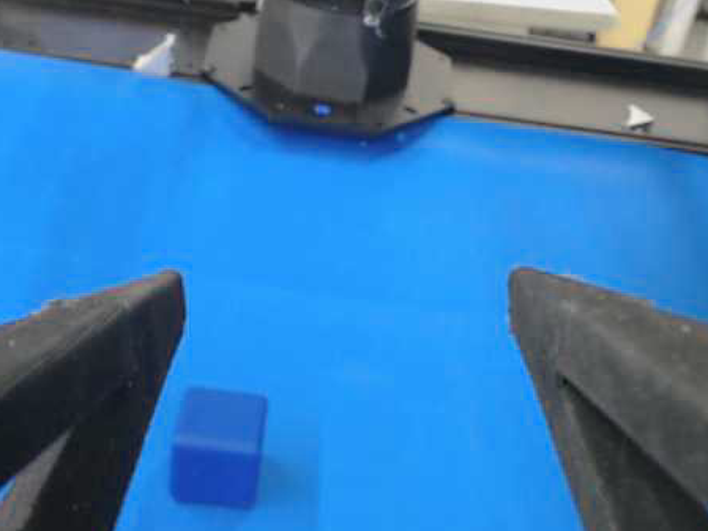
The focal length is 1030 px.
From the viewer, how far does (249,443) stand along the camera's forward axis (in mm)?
456

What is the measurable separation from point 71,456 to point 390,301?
501 mm

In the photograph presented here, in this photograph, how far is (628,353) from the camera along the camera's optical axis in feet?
0.351

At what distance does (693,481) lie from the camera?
92 mm

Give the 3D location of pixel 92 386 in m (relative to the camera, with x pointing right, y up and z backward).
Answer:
(-0.030, -0.014, -0.119)

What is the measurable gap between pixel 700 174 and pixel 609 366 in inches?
29.17

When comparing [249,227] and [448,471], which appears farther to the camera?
[249,227]

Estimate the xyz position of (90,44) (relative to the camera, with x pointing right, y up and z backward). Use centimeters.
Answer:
(-21.8, 18.3, -84.4)

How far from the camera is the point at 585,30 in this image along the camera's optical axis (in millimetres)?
1146

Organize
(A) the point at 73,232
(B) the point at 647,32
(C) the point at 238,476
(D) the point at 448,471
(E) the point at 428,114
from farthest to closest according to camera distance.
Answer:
1. (B) the point at 647,32
2. (E) the point at 428,114
3. (A) the point at 73,232
4. (D) the point at 448,471
5. (C) the point at 238,476

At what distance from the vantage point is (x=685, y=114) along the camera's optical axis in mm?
894

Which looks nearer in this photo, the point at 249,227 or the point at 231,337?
the point at 231,337

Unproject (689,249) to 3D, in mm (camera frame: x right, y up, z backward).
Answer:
(237, 11, -721)

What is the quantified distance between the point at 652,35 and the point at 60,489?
8.050 feet

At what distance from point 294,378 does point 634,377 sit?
18.03 inches

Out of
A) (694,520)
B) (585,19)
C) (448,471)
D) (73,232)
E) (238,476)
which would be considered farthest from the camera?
(585,19)

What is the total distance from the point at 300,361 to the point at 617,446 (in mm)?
448

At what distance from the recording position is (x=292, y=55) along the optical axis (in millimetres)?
771

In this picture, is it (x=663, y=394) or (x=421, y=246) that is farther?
(x=421, y=246)

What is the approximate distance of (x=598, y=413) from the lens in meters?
0.129

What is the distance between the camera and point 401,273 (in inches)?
25.52

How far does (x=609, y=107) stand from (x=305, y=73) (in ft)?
0.909

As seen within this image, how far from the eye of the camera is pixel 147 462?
494 mm
